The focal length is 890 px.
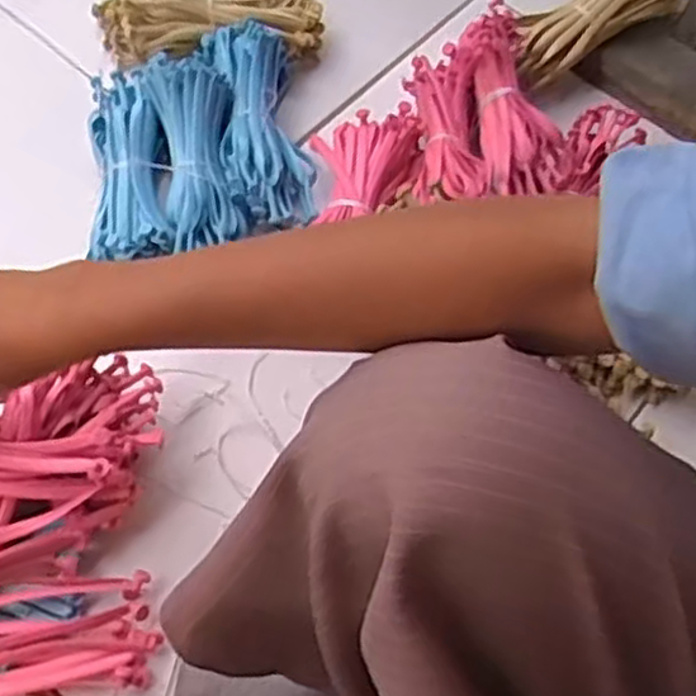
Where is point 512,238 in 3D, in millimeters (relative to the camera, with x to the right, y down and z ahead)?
(60, -40, 328)

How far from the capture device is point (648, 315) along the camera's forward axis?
0.29 metres

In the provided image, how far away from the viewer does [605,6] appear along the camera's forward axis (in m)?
0.86

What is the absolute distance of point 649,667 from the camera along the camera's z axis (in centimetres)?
34.6

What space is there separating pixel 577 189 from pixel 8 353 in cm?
58.2

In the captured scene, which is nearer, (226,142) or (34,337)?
(34,337)

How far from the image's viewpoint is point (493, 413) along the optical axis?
30.9 centimetres

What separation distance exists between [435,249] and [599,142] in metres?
0.54

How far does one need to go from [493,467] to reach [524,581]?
0.04 meters

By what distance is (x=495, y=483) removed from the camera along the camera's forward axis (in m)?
0.30

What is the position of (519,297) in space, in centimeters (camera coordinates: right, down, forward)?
(6.3, -1.9, 33.6)

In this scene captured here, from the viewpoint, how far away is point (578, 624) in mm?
324

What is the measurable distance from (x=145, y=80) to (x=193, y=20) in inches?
3.89

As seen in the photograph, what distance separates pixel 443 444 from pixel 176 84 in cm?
56.3

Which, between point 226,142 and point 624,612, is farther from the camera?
point 226,142

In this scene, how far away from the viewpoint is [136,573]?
2.116ft

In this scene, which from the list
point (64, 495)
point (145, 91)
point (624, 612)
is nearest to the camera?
point (624, 612)

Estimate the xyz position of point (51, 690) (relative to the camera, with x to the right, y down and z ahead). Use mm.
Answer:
(-207, 237, 618)

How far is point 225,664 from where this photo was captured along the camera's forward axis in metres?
0.53

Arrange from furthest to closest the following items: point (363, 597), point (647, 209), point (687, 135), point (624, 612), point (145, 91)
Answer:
point (687, 135), point (145, 91), point (363, 597), point (624, 612), point (647, 209)

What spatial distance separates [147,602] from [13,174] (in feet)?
1.36

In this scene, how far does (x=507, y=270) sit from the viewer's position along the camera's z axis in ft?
1.09

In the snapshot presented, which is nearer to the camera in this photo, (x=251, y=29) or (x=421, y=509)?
(x=421, y=509)
